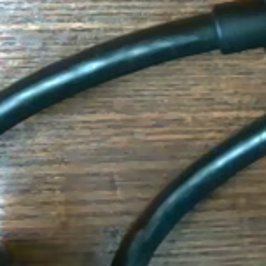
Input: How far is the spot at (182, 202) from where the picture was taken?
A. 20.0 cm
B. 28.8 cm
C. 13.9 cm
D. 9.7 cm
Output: D. 9.7 cm
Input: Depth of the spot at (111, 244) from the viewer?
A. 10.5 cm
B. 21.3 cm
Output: A. 10.5 cm
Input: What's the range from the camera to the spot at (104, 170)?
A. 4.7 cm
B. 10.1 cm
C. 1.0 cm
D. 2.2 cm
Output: B. 10.1 cm
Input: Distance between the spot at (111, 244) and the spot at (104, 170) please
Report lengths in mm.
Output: 14 mm.
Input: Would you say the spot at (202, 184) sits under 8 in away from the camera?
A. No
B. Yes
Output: B. Yes
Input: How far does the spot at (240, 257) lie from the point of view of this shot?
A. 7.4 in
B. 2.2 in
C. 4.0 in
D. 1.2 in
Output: C. 4.0 in
